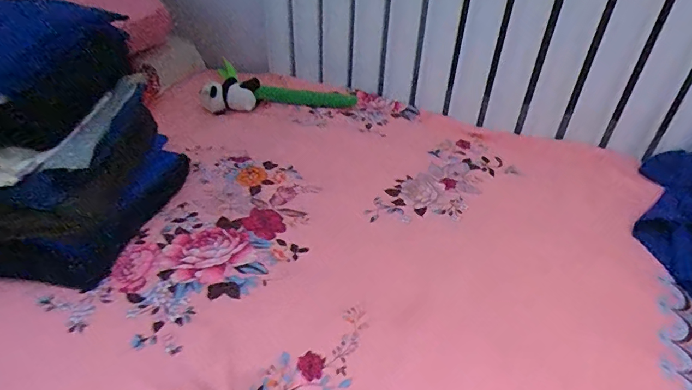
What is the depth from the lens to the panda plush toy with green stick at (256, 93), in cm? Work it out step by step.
Edge pixels: (200, 101), (354, 95)
True size across the line of sight ≈ 36.9 cm
Size in pixels = √((354 - 200)² + (101 - 95)²) = 154 px
Focal length ≈ 440 px
Depth = focal length × true size / size in pixels = 440 × 36.9 / 154 = 105.4 cm
